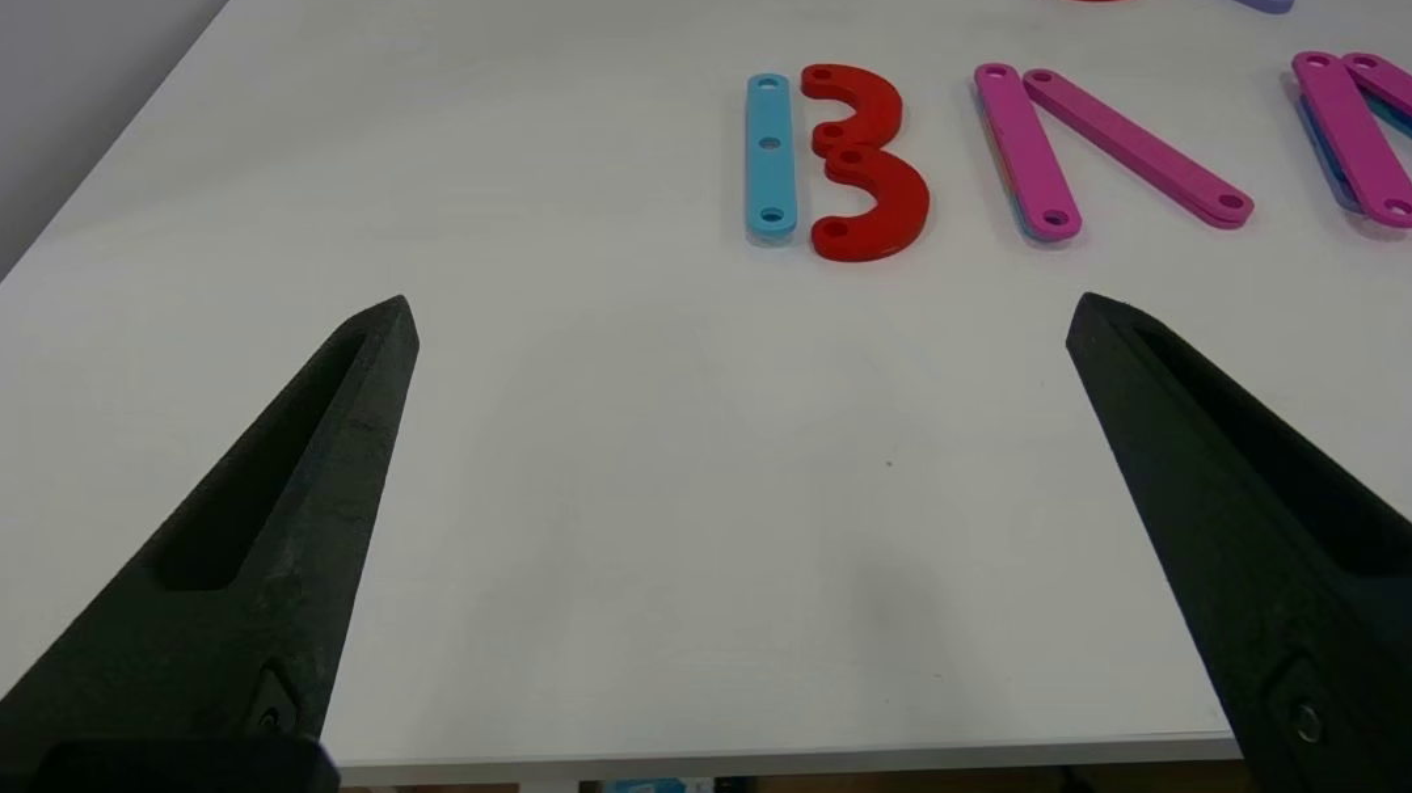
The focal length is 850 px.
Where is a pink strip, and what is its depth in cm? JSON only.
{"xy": [1181, 178], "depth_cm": 34.1}
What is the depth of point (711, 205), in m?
0.357
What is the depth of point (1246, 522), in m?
0.082
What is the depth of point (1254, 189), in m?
0.343
